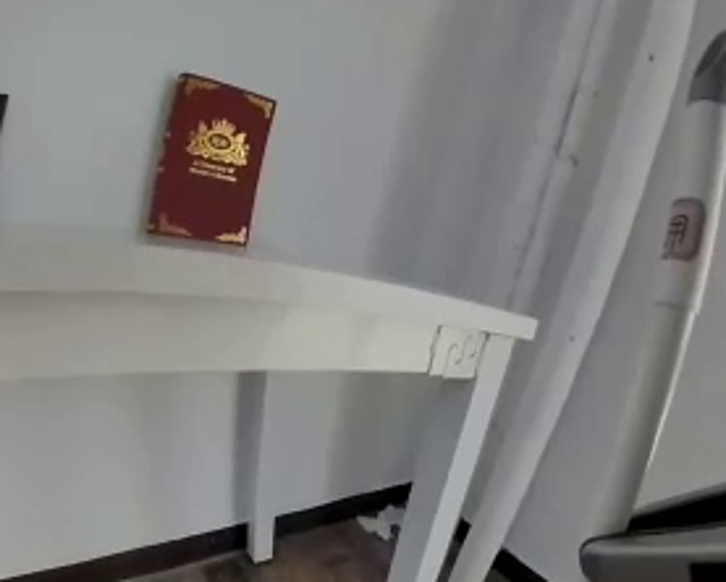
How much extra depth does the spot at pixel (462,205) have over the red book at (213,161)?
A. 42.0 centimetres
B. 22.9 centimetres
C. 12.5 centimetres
A
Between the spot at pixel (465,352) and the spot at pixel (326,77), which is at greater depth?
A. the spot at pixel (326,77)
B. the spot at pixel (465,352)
A
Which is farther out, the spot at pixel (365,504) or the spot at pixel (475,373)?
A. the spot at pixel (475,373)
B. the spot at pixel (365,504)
B
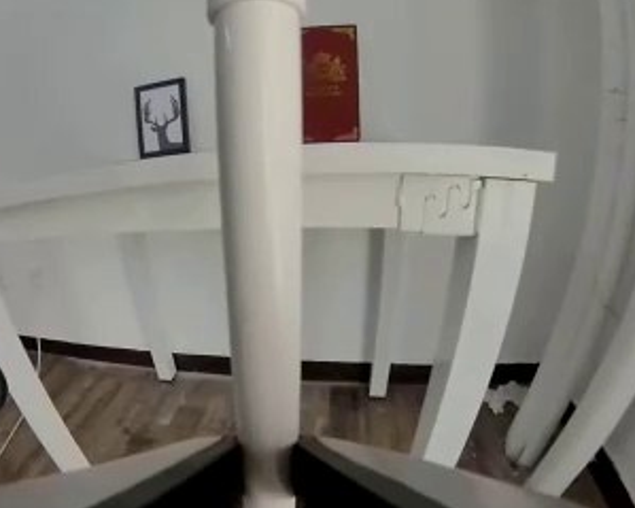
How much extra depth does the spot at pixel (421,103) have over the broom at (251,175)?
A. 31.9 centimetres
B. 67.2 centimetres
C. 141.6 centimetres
B
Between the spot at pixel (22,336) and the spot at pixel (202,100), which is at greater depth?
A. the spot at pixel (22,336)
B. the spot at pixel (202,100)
A
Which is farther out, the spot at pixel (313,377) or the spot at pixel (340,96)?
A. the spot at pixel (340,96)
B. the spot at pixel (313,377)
B
